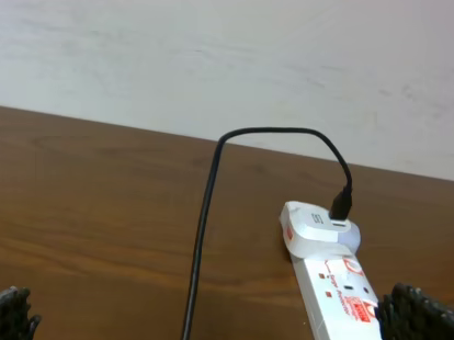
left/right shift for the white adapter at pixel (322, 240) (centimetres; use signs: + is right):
+11.6
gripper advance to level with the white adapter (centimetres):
21.5
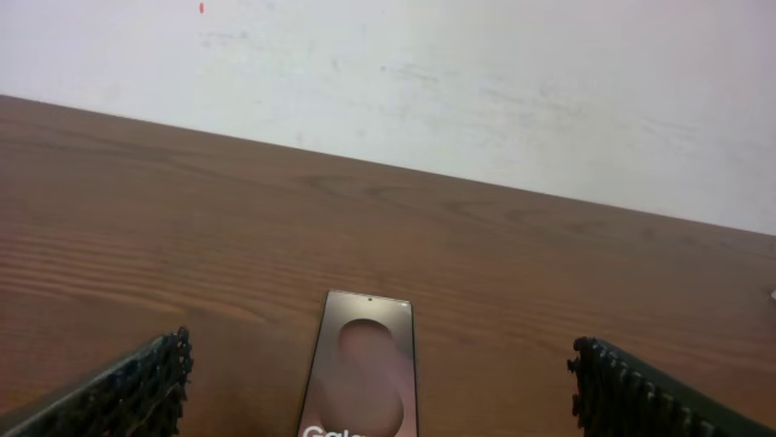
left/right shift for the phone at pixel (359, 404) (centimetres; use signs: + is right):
-2.1
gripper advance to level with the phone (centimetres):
11.5
